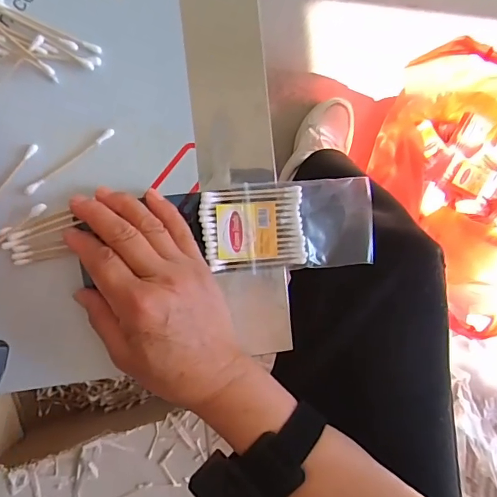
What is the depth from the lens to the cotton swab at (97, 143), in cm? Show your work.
Edge pixels: (24, 193), (113, 129)
True size across the view ~ 7.5 cm
Size in pixels = sqrt((113 - 24)**2 + (193 - 129)**2) = 110 px
Focal length ~ 450 px
Distance from the camera = focal length * true size / size in pixels = 450 * 7.5 / 110 = 30.7 cm
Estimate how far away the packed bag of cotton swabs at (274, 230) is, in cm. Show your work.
Edge pixels: (201, 231), (372, 221)
True size across the view ~ 12.7 cm
Size in pixels = sqrt((372 - 201)**2 + (231 - 221)**2) = 171 px
Distance from the camera = focal length * true size / size in pixels = 450 * 12.7 / 171 = 33.4 cm
